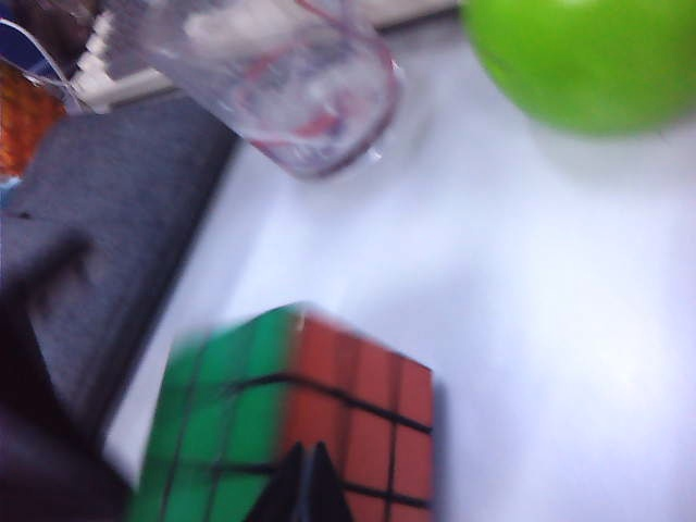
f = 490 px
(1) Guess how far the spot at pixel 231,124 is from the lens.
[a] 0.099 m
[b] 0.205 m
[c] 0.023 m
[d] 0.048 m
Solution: b
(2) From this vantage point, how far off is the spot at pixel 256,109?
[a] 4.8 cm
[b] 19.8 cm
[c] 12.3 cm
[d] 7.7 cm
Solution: b
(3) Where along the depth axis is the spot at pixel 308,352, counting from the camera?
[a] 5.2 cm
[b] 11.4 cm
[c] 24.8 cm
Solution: b
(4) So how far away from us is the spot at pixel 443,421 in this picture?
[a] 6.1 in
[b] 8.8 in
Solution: a
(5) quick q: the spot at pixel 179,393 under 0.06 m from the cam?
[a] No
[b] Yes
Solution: a
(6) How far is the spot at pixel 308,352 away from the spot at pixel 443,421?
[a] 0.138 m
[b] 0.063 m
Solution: b
